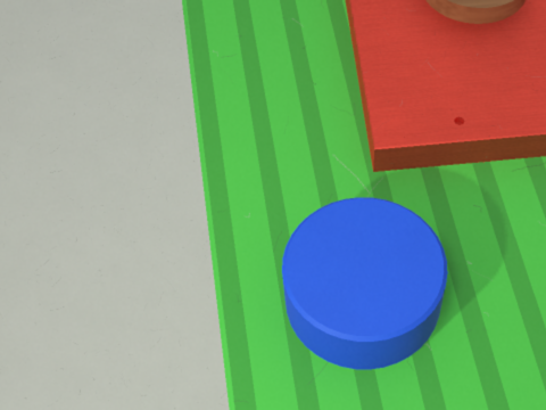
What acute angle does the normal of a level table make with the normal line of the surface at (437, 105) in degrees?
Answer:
0
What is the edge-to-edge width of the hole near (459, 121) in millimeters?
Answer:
4
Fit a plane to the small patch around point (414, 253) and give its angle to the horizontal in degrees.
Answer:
0
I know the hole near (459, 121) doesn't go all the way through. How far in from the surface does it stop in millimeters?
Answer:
4
